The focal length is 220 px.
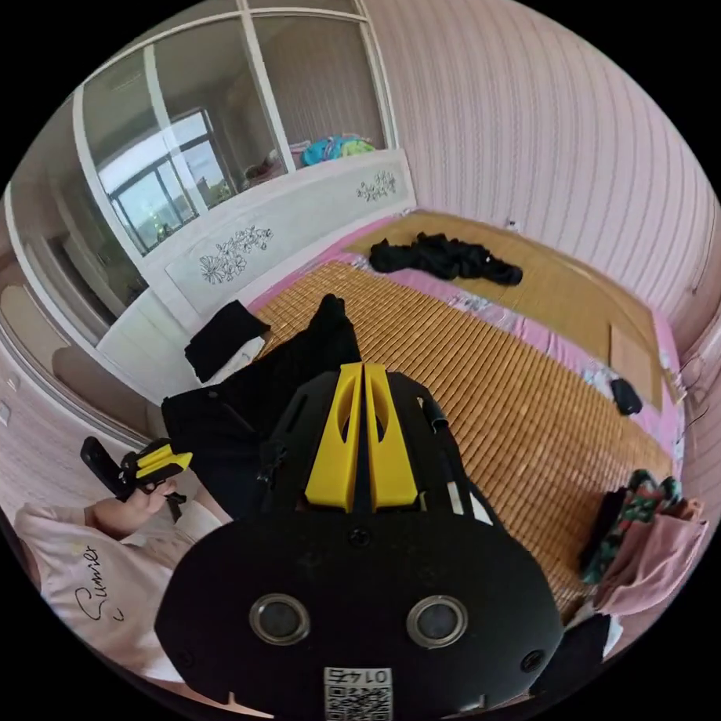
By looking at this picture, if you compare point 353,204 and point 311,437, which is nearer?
point 311,437

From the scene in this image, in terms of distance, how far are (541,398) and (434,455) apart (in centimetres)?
58.7

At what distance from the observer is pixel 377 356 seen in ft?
2.06

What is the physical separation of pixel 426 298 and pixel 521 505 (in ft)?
2.24

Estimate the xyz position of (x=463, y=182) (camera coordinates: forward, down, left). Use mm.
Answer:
(1030, -1128, -648)

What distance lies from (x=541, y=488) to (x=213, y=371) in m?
0.93

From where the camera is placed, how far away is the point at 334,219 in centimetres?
106.4

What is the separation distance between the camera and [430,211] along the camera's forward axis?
131.5 cm

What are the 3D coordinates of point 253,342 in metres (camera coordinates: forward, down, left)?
(0.657, -0.061, 0.344)

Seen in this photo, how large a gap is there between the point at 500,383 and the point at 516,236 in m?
1.05

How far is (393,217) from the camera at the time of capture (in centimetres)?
128.7

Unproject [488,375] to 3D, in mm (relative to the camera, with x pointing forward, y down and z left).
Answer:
(522, 39, -338)

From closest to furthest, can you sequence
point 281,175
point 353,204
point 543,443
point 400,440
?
1. point 400,440
2. point 543,443
3. point 281,175
4. point 353,204

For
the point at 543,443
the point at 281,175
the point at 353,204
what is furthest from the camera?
the point at 353,204

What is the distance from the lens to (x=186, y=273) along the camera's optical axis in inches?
27.89

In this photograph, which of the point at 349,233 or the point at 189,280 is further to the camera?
the point at 349,233

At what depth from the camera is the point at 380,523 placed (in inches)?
1.81

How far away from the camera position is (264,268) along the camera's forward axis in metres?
0.94

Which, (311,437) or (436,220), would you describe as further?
(436,220)

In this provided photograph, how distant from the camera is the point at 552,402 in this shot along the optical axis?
432 mm

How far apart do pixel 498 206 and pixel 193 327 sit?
179.4 centimetres

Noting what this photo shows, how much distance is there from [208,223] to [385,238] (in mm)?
840

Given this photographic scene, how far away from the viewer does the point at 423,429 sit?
0.08 m
